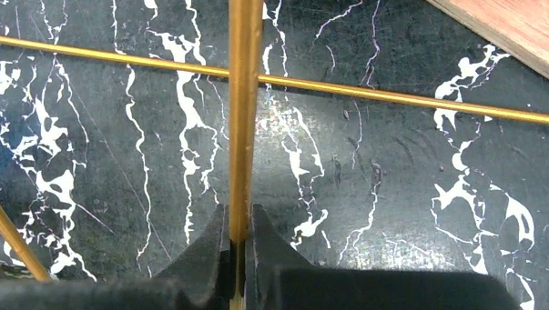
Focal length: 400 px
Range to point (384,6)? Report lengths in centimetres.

approx. 23.3 centimetres

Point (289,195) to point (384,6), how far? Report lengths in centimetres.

approx. 12.2 centimetres

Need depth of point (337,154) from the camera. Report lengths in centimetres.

approx. 23.5 centimetres

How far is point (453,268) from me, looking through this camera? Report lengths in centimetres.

approx. 22.9 centimetres

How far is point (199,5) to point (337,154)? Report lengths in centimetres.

approx. 12.4 centimetres

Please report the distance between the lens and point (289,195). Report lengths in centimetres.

approx. 23.8 centimetres

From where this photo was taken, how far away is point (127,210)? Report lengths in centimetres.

approx. 24.6 centimetres

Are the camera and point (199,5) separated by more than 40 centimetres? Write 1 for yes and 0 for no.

0

